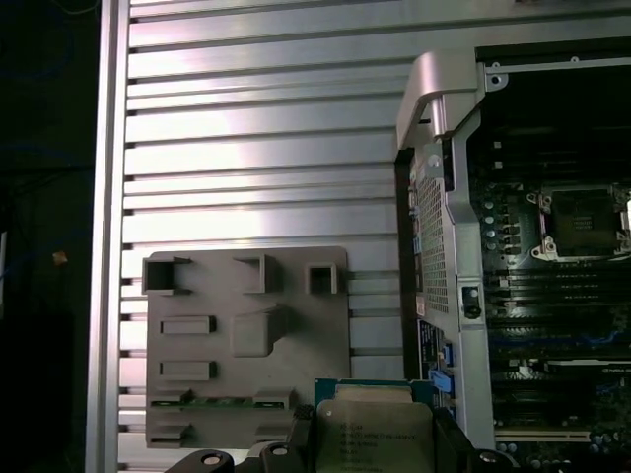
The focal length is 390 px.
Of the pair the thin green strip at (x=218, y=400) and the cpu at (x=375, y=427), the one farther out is the thin green strip.
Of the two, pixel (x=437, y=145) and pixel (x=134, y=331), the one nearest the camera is pixel (x=437, y=145).
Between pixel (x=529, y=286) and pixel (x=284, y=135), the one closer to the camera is pixel (x=529, y=286).
